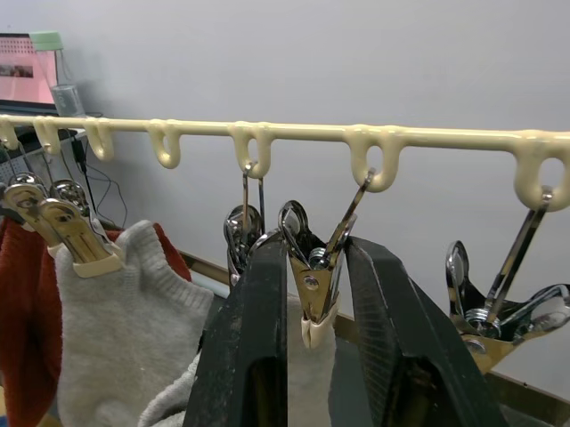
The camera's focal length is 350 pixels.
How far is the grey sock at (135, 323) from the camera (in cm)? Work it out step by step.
True size ≈ 7.7 cm
Edge pixels: (62, 325), (203, 323)
Apparent size = √((203 - 62)² + (325 - 323)²) = 141 px
Distance from the camera = focal length × true size / apparent size = 350 × 7.7 / 141 = 19.1 cm
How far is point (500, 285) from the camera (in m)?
0.085
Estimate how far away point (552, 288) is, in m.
0.084
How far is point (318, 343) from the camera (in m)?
0.132
